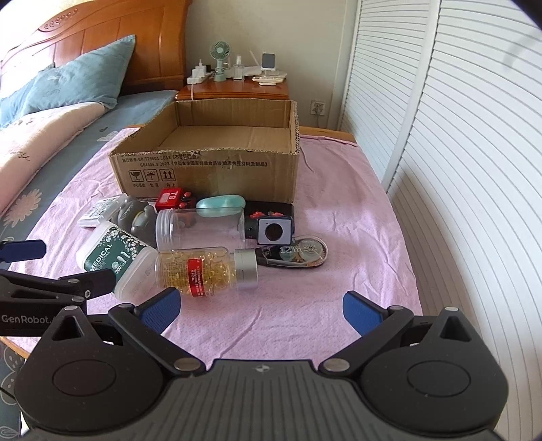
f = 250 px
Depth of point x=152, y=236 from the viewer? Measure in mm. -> 266 millimetres
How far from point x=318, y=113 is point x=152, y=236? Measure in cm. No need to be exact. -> 134 centimetres
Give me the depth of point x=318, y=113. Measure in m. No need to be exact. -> 1.32 metres
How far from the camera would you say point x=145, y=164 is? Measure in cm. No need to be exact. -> 29 centimetres
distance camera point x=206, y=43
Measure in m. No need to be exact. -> 1.02 metres
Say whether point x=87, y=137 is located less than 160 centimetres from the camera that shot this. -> yes
